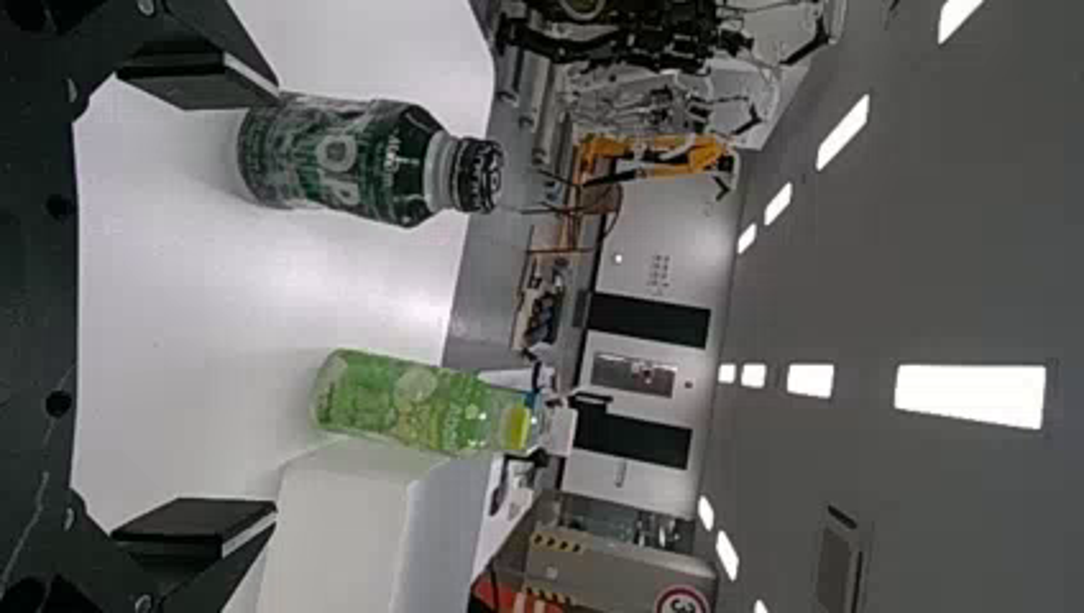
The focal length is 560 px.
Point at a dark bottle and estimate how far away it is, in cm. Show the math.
Position in the image: (364, 159)
Opposite edges: (242, 139), (499, 180)
Size in the image = √((499 - 242)² + (180 - 139)²) = 260 px
True size ≈ 13.3 cm
Distance from the camera = focal length × true size / size in the image = 560 × 13.3 / 260 = 28.6 cm
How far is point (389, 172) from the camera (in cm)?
26.3
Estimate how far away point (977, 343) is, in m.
2.837
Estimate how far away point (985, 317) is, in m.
2.811
